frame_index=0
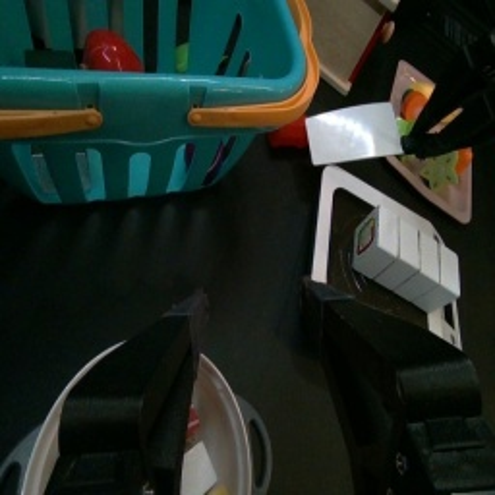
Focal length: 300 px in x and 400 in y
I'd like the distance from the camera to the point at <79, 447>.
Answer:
~69 mm
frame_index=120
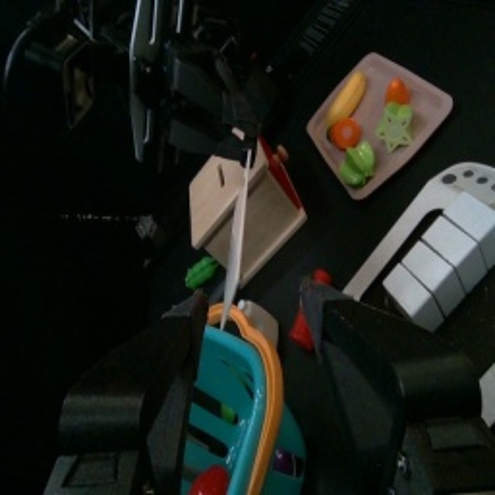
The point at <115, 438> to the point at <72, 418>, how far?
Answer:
~11 mm
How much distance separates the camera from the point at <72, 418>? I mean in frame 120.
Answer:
~69 mm
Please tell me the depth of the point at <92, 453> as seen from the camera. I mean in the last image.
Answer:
~69 mm
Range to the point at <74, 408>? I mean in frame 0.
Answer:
~70 mm
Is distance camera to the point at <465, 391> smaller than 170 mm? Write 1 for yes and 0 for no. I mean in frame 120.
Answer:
1
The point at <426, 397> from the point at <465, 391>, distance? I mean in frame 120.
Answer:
~9 mm
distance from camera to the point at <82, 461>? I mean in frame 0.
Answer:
~69 mm
